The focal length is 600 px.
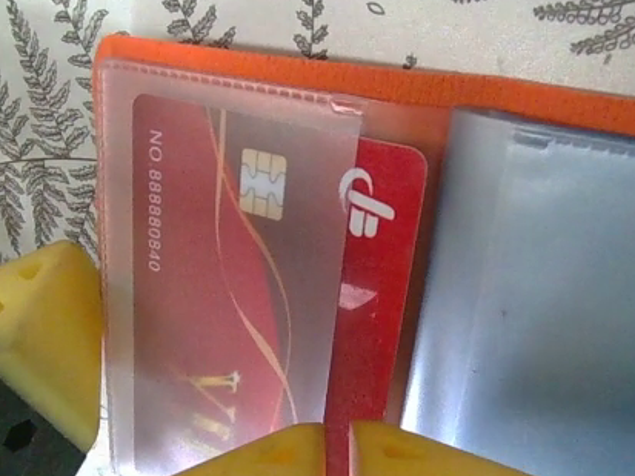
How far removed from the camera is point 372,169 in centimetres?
9.3

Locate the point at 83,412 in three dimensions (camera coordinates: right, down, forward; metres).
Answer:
(-0.046, 0.034, 0.119)

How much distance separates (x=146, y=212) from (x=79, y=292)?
2.6cm

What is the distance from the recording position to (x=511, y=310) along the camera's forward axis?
0.292 feet

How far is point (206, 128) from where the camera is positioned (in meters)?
0.10

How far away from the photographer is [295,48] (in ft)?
0.35

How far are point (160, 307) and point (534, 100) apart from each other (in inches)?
3.17

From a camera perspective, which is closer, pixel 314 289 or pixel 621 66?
pixel 621 66

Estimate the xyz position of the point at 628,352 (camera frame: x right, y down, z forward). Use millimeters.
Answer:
(43, 16, 83)

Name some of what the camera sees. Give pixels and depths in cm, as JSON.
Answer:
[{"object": "card holder", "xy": [295, 66], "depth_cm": 10.0}, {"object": "grey-blue panel", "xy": [603, 315], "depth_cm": 8.3}]

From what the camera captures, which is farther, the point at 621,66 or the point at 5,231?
the point at 5,231

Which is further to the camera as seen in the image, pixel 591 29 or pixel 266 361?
pixel 266 361

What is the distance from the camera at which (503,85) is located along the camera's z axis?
86 millimetres

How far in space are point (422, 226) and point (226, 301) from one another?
1.63 inches

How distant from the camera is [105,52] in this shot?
0.12 m

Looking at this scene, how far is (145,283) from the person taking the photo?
0.12 metres

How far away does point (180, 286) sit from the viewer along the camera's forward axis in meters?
0.12
